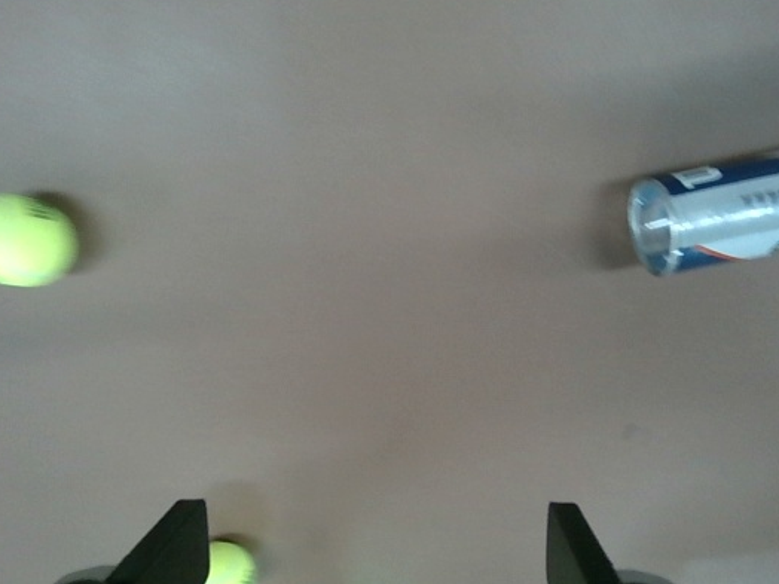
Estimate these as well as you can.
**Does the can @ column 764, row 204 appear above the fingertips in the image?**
Yes.

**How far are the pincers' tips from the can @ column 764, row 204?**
The gap is 39.2 cm.

